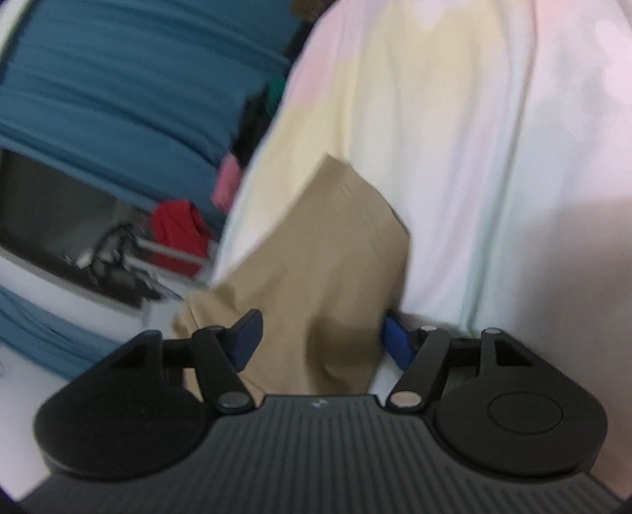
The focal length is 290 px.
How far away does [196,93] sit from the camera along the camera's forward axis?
4.036 ft

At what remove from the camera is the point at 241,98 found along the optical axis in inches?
51.23

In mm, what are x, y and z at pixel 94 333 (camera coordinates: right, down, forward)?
(-1567, 585, 1511)

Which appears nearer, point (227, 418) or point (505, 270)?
point (227, 418)

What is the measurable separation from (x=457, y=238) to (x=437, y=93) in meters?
0.097

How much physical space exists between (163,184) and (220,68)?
2.167 ft

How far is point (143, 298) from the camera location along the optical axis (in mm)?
1649

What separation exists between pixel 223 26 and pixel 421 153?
1.581 m

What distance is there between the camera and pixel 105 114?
1111mm

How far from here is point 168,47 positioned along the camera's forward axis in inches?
43.36

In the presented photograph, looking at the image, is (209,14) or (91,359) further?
(91,359)

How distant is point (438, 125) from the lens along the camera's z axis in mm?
146

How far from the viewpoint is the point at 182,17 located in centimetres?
105.0

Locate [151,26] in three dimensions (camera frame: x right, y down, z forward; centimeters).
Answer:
(-90.5, -118.1, 102.3)

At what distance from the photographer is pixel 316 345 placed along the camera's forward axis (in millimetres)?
144

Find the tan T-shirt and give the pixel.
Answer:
[328,253]

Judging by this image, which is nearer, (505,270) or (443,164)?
(505,270)

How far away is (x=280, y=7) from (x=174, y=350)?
174.0cm
